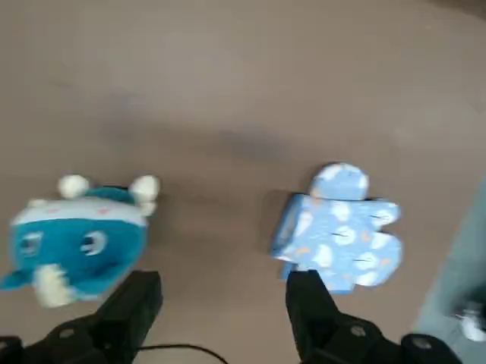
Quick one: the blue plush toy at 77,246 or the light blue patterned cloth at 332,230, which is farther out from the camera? The light blue patterned cloth.
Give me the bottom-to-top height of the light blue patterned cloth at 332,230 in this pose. 47 millimetres.
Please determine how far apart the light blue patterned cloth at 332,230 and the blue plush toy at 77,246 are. 399 millimetres.
